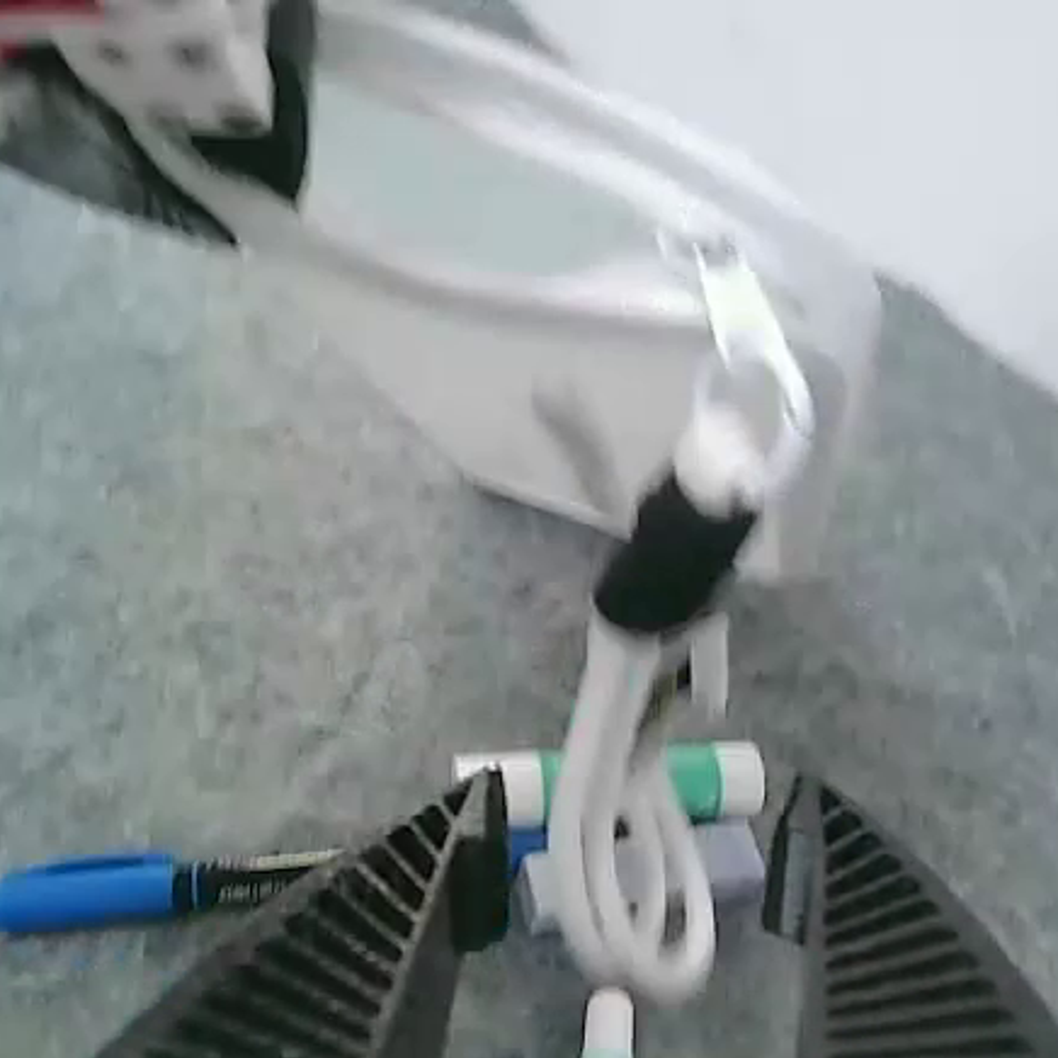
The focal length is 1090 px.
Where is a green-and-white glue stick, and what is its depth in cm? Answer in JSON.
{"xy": [719, 777], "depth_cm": 28.5}
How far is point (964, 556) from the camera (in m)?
0.372
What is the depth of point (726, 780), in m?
0.286
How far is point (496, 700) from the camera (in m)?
0.299
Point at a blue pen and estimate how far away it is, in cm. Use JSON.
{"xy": [120, 886], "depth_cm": 24.4}
